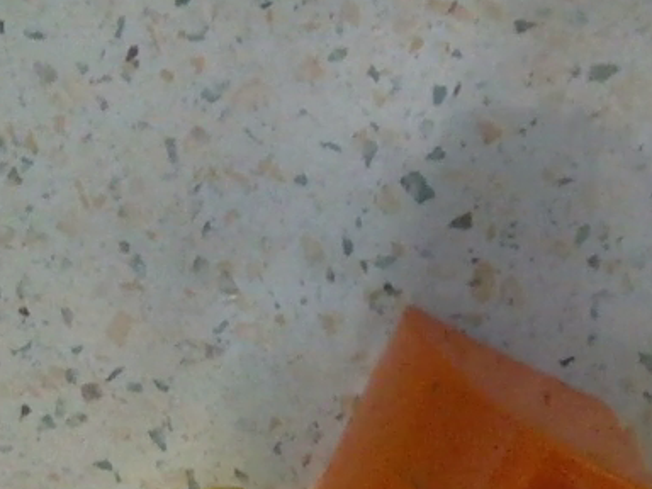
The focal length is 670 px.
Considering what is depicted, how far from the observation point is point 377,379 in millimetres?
90

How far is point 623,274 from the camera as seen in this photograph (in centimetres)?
8.5

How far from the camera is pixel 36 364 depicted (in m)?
0.106

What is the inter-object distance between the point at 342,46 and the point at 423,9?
0.039 ft

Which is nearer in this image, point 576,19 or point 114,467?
point 576,19

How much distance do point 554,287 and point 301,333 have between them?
0.119 ft

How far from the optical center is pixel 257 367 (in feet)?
0.322

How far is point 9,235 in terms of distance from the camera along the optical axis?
10.6 cm

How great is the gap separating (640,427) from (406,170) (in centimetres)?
4.8

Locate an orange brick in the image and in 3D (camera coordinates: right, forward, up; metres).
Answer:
[432,437], at (0.012, 0.072, -0.021)

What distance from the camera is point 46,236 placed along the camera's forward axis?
0.104 meters

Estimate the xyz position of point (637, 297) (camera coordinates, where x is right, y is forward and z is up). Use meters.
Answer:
(0.042, 0.085, -0.007)

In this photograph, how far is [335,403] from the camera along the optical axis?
0.096 m

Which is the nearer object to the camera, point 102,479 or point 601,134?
point 601,134

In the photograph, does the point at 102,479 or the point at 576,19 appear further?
the point at 102,479

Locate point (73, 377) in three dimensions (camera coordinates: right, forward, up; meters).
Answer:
(-0.038, 0.105, -0.020)

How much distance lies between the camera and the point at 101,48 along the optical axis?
0.100 m

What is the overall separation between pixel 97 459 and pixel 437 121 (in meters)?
0.073
